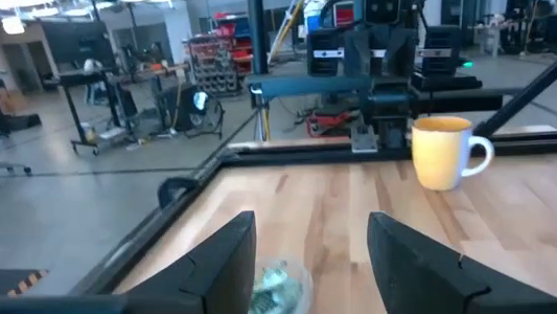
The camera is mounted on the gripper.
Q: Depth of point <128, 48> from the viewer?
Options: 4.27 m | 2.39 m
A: 4.27 m
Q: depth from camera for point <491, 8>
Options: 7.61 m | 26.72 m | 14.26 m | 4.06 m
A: 4.06 m
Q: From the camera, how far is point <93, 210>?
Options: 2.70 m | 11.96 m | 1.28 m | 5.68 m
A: 2.70 m
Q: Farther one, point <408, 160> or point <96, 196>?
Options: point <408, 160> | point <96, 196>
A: point <96, 196>
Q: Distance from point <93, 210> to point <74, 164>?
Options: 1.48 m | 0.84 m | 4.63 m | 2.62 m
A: 1.48 m
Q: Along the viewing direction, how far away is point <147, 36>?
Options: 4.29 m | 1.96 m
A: 4.29 m
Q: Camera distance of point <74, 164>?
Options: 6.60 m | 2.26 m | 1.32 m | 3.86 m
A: 3.86 m
